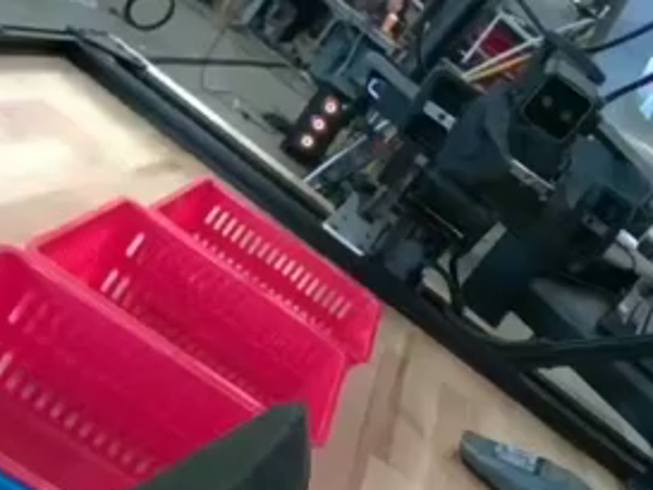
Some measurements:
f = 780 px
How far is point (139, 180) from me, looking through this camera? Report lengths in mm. 533 mm.
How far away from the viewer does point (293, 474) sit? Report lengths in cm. Somewhere near 9.5 cm.
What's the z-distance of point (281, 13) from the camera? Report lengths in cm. It's about 323.9 cm away.
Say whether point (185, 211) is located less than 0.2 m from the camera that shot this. no
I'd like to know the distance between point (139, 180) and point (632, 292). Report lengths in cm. It's about 57.0 cm.
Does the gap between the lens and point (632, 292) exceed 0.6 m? yes
